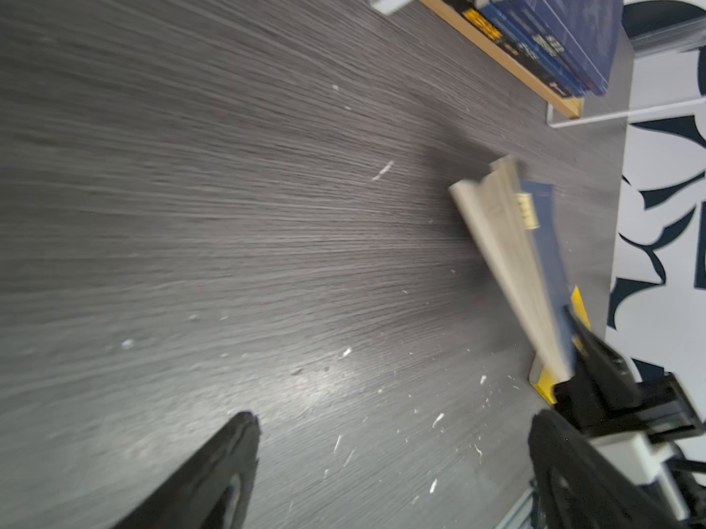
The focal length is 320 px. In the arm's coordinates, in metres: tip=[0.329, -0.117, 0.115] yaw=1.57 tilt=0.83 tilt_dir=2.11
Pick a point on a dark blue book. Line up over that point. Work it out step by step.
Dark blue book: pixel (500, 20)
Spot straight below the gripper: (254, 340)
Error right in the picture ≈ 0.132 m
Error up in the picture ≈ 0.174 m
Picture right, in the arm's axes = (cos(yaw), sin(yaw)) = (cos(1.57), sin(1.57)) = (0.001, 1.000)
Picture up, in the arm's axes = (-sin(yaw), cos(yaw)) = (-1.000, 0.001)
Move = error right × picture right + error up × picture up = 0.132 × (0.001, 1.000) + 0.174 × (-1.000, 0.001) = (-0.174, 0.132) m
Goal = tip + move = (0.329, -0.117) + (-0.174, 0.132) = (0.155, 0.015) m
Distance to move = √((-0.174)² + 0.132²) = 0.218 m
Already lined up (within 0.02 m)? 0.218 ≥ 0.02, so no
